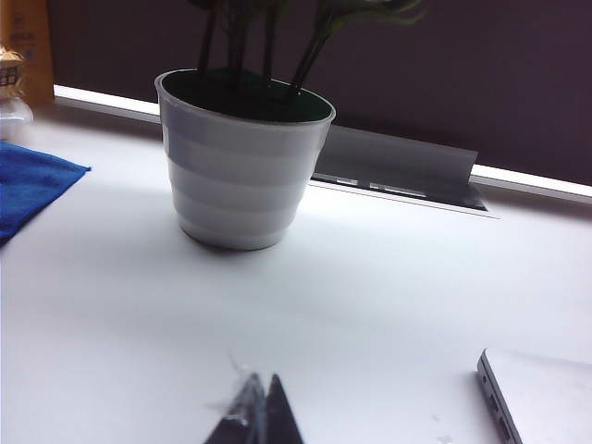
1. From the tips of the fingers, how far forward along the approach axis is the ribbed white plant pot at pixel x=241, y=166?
9.9 inches
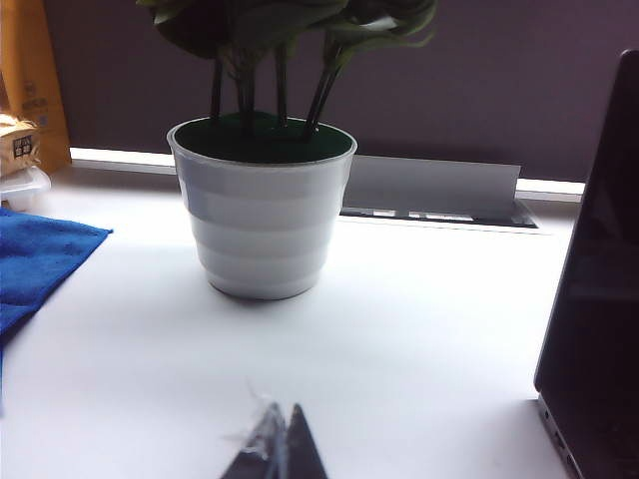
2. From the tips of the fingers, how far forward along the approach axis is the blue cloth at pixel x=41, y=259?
11.8 inches
